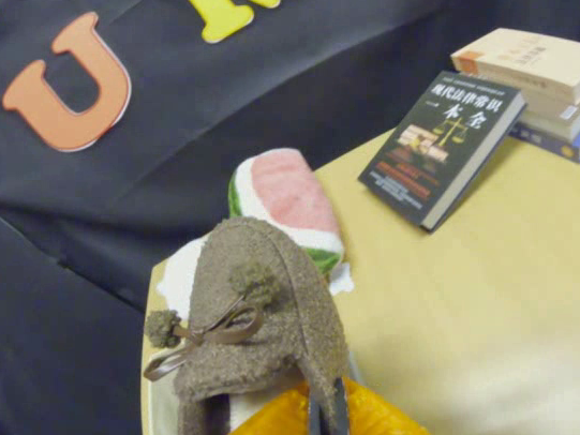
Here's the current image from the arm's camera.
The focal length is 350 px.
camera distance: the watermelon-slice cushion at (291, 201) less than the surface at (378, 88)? Yes
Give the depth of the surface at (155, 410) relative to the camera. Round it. 0.30 m.
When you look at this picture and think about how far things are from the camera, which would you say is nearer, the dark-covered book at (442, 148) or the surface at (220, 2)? Going with the dark-covered book at (442, 148).
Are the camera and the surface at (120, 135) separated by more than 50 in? No
